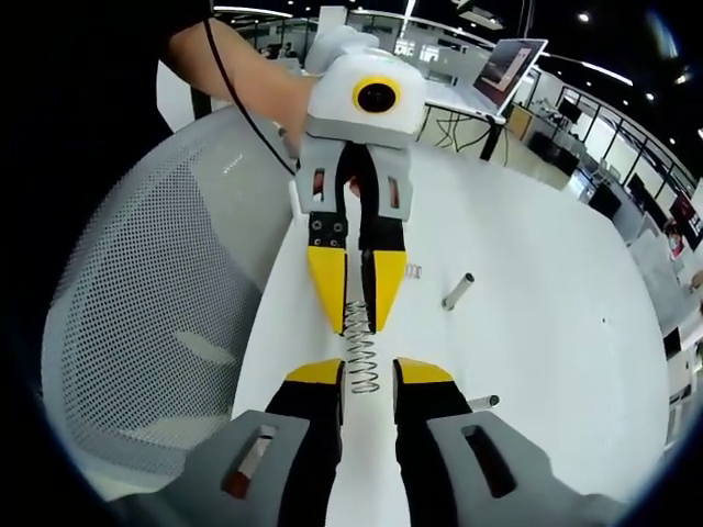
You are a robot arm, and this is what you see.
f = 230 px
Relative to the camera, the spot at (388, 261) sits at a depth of 0.145 m.
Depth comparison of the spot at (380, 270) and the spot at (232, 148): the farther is the spot at (232, 148).
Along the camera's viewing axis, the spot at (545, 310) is 0.263 m out.
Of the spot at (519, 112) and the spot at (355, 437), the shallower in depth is the spot at (355, 437).
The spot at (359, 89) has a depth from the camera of 0.093 m.
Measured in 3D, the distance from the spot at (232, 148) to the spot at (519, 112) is 5.480 m.
